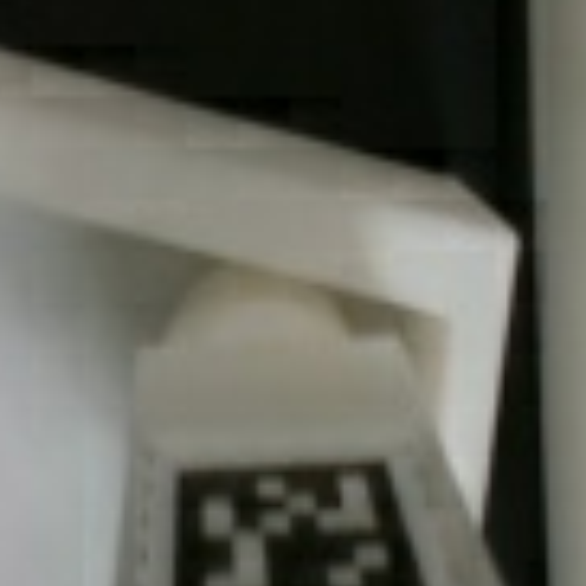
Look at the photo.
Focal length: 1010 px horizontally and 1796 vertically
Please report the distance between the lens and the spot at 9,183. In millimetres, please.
115 millimetres
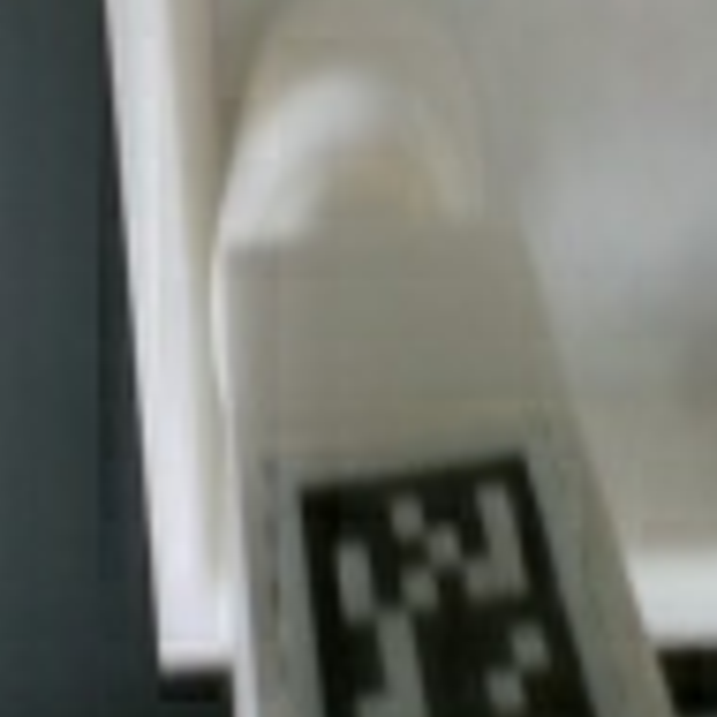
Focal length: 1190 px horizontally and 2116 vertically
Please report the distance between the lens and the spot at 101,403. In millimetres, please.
181 millimetres
